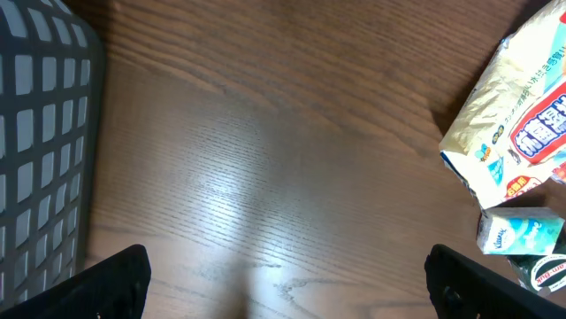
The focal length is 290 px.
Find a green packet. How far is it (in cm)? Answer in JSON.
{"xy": [517, 230], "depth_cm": 32.3}
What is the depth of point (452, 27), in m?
0.282
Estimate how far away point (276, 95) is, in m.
0.293
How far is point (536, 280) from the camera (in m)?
0.350
